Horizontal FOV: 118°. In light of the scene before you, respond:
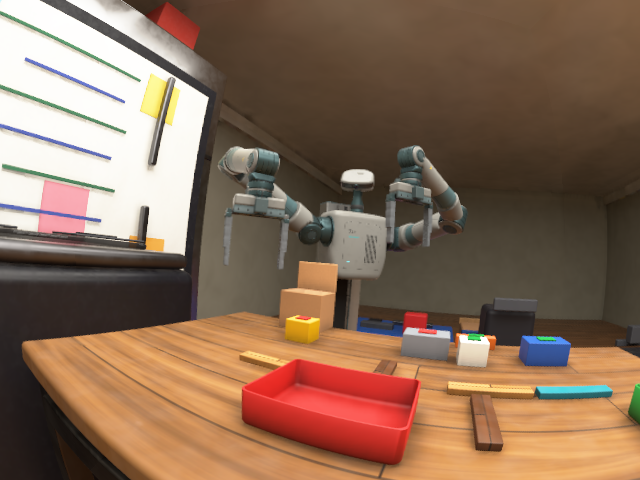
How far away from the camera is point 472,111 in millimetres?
2975

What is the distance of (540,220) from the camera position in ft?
17.89

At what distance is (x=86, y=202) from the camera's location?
1.05 m

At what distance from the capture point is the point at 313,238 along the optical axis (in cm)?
129.6

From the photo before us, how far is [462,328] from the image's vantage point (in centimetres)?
259.9

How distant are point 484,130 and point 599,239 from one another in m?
4.46

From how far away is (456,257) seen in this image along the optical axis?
6.13 metres

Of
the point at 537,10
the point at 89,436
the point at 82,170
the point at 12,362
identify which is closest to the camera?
the point at 89,436

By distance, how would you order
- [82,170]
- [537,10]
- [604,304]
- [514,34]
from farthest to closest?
[604,304], [514,34], [537,10], [82,170]

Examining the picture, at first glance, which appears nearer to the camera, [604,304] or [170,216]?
[170,216]

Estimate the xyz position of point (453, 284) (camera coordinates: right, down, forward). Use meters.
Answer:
(2.810, 0.937, 6.110)

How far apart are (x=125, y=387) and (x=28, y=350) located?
21.7cm

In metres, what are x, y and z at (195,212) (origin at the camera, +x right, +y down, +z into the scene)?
(-0.717, -0.158, 1.693)

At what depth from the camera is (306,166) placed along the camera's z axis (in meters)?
5.47

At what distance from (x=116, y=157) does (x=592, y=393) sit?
1.71 m

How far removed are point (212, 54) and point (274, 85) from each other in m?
0.77

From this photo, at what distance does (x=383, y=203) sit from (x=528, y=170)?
10.710 feet

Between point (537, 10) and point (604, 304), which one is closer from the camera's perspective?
point (537, 10)

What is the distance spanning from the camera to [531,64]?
1.91 m

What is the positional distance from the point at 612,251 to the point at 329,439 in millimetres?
7452

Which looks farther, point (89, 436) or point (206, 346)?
point (206, 346)

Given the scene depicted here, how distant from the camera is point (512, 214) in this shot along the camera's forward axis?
571.7 cm

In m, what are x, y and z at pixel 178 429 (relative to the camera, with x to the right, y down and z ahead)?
(-0.147, 0.197, 0.260)
